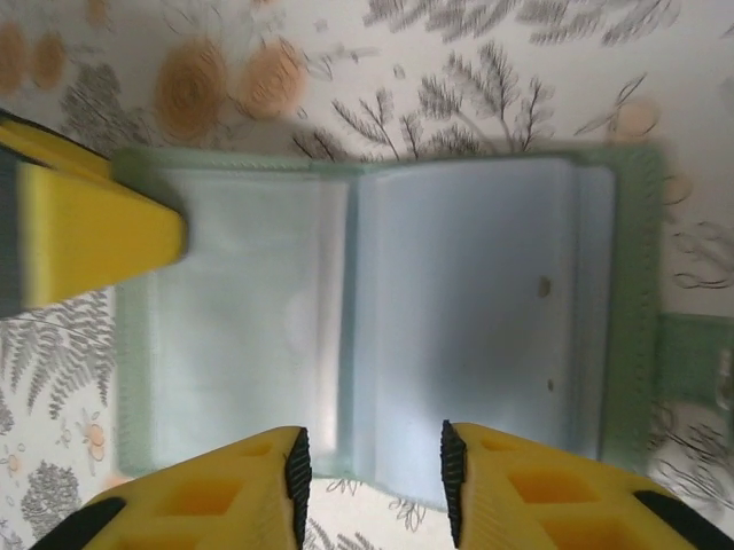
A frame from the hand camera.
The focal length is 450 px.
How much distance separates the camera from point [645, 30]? 0.111 meters
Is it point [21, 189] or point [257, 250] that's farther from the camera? Point [257, 250]
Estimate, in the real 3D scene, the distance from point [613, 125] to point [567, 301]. 0.047 meters
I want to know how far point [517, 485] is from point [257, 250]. 0.096 meters
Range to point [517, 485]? 0.071 meters
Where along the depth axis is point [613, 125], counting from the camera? 0.115 meters
